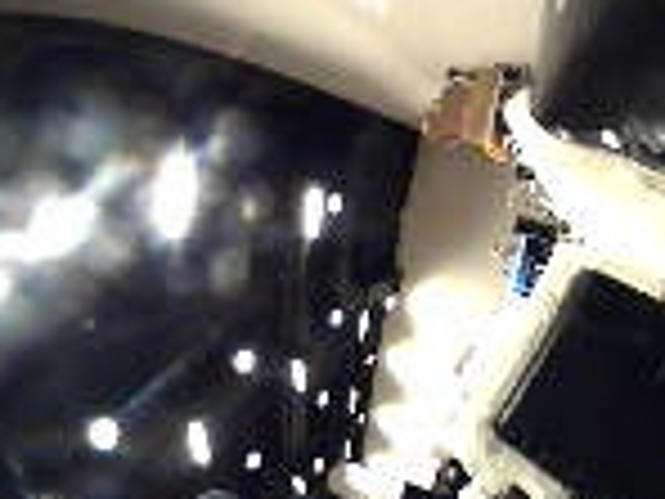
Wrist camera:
Query: Of the spot at pixel (388, 204) and the spot at pixel (177, 168), which has the smaller depth?
Result: The spot at pixel (177, 168)
Query: Tell me how far into the scene the spot at pixel (379, 200) sits, measured from the camera. (Unit: metres)
Result: 5.92 metres
Query: Of the two, the spot at pixel (523, 29) and the spot at pixel (208, 132), which is closest to the camera?
Result: The spot at pixel (523, 29)
Query: How far is the spot at pixel (500, 20) from me, looking through this camera in metres?
Result: 1.18 metres
Query: Checking: how far is the spot at pixel (433, 294) from my camera right now in metres?
Result: 6.12 metres
Query: Give an estimate of the distance between the spot at pixel (177, 168) and the spot at pixel (388, 204). (Unit: metres)
Result: 3.93 metres
